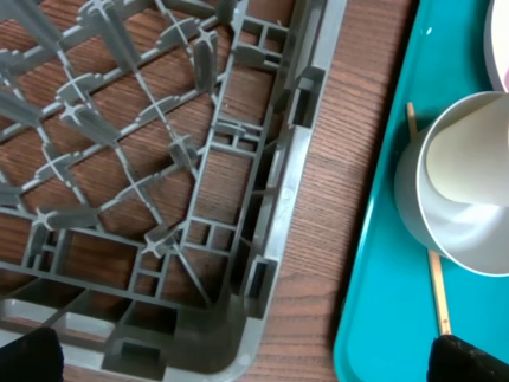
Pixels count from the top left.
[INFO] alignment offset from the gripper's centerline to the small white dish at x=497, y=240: 18.4 cm to the right / 6.9 cm down
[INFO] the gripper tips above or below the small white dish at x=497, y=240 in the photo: below
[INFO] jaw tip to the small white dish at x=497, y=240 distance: 26.2 cm
